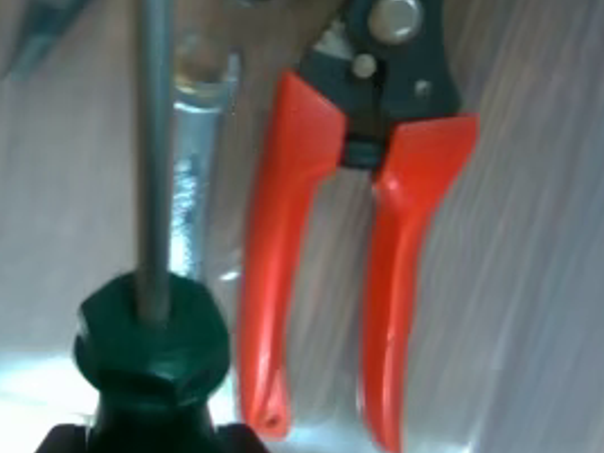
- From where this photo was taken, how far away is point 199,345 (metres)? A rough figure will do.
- 0.08 m
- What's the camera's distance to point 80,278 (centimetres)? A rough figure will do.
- 20 cm
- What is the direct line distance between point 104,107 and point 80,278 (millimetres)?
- 50 mm
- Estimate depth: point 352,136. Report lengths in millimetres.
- 192 mm
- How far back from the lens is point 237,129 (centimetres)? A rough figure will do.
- 20 cm
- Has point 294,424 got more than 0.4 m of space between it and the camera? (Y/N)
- N
